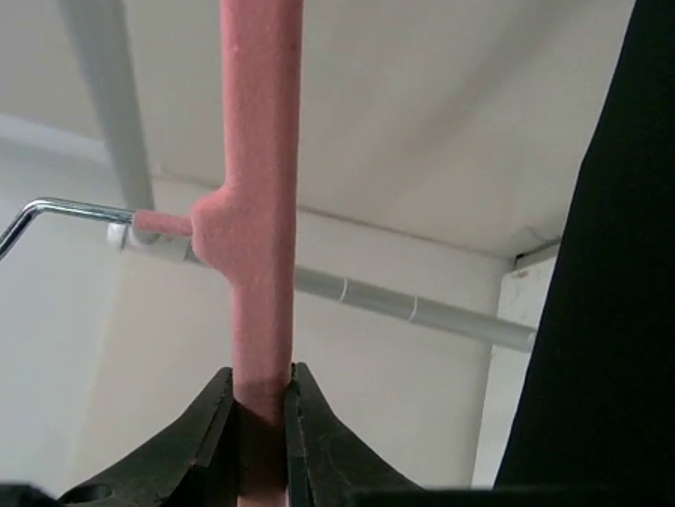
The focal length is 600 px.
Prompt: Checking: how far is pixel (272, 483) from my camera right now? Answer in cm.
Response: 12.3cm.

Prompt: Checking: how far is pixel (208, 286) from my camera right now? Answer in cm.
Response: 83.8cm.

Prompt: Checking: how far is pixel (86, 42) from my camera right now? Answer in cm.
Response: 20.3cm.

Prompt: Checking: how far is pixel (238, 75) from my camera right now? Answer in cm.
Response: 9.2cm.

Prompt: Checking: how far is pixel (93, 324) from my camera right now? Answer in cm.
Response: 79.8cm.

